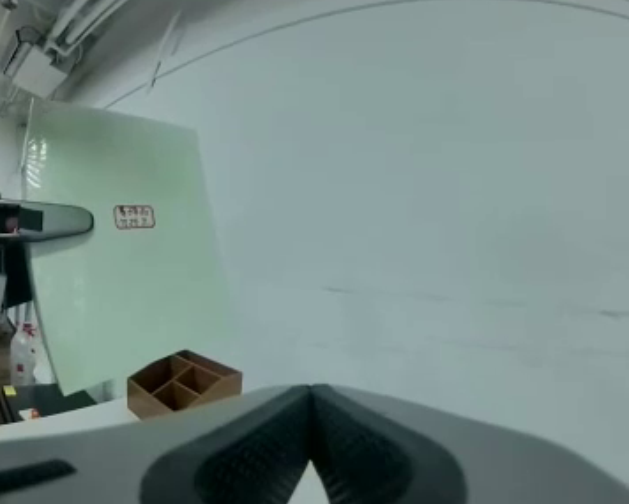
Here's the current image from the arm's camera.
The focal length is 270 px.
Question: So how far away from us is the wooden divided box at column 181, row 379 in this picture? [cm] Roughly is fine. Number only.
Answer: 48

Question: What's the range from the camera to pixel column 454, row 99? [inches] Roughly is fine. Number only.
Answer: 26

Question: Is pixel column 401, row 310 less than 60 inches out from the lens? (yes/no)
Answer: yes

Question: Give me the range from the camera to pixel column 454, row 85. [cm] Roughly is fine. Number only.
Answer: 68

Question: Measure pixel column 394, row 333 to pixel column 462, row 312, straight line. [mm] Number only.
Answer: 174

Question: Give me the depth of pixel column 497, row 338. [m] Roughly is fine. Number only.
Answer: 0.56

